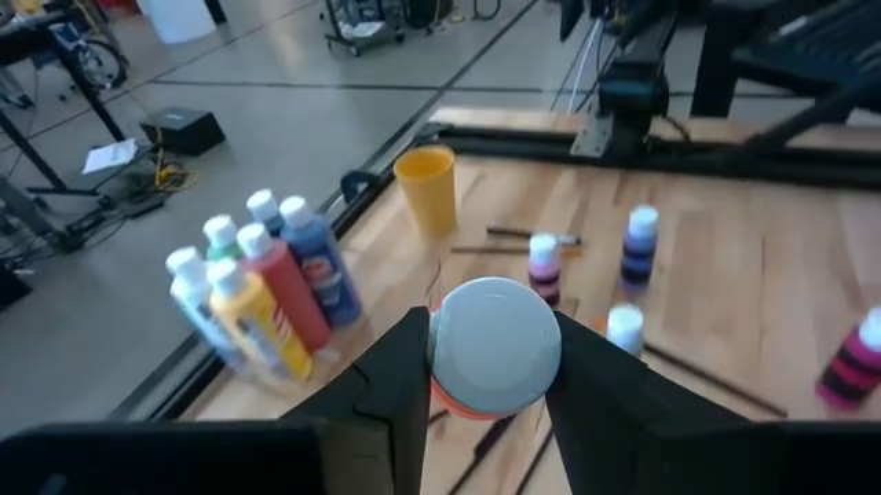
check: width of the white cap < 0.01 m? no
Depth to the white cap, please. roughly 0.088 m
